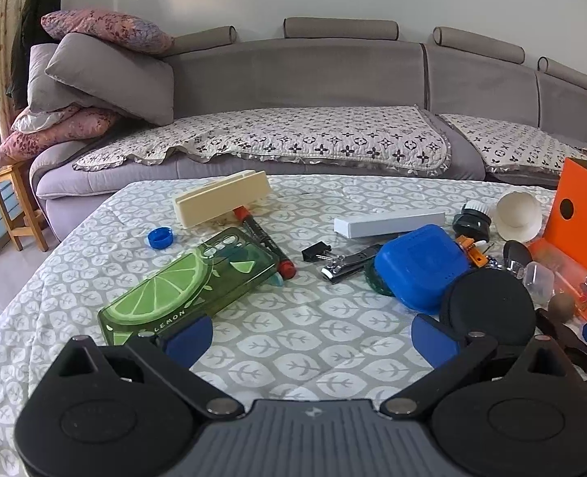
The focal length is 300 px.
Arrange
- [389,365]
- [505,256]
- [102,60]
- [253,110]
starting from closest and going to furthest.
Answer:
1. [389,365]
2. [505,256]
3. [102,60]
4. [253,110]

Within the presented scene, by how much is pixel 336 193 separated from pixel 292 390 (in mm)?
211

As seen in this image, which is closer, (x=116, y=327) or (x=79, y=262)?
(x=116, y=327)

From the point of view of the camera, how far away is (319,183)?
1.043ft

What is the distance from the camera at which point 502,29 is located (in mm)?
837

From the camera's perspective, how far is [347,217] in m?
0.217

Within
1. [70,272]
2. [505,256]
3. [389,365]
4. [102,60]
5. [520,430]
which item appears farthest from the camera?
[102,60]

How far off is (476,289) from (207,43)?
122.3cm

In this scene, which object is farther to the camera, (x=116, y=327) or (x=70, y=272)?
(x=70, y=272)

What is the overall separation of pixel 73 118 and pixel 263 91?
694mm

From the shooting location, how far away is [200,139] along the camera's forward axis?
647mm

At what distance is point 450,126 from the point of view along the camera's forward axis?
0.805 m

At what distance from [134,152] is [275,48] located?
67.0 centimetres

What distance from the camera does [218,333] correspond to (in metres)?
0.161

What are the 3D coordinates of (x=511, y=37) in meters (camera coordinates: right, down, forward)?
(0.928, -0.894, 0.845)

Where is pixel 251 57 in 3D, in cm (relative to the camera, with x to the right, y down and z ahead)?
(-16.6, -68.0, 99.3)

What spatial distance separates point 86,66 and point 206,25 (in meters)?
0.553

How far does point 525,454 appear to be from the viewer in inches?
1.27

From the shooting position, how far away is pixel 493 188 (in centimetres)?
29.2

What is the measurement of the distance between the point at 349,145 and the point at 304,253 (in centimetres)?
44.1

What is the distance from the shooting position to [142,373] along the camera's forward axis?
0.076 m

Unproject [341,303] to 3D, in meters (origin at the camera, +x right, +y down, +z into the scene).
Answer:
(0.028, 0.038, 0.175)

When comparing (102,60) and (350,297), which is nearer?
(350,297)
